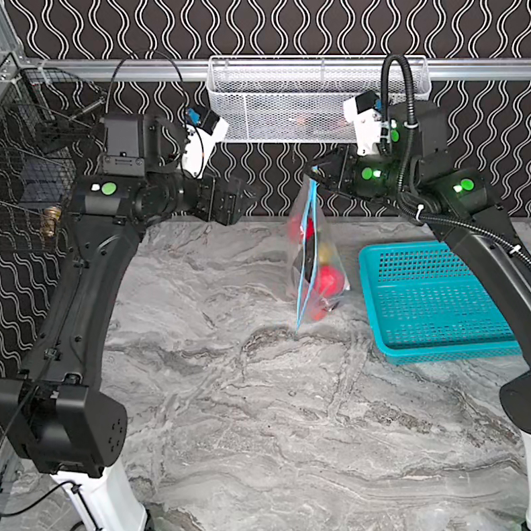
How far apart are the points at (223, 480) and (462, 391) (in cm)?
46.8
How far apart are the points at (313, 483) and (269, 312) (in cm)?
36.1
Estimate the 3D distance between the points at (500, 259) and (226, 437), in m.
0.584
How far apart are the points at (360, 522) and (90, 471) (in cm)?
47.5
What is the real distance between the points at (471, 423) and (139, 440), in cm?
59.9
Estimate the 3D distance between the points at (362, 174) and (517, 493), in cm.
59.7
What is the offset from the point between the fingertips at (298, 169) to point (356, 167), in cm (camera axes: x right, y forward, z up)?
7.8, -8.6, -1.5
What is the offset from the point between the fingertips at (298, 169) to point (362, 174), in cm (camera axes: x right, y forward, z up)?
8.5, -9.2, -2.6
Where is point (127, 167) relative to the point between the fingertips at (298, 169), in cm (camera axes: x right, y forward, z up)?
-20.0, -16.6, -3.2
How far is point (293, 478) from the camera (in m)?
0.854
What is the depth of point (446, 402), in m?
0.939
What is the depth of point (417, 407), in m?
0.933
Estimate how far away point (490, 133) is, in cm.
109.0
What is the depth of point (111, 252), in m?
0.521
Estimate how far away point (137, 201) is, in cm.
55.3
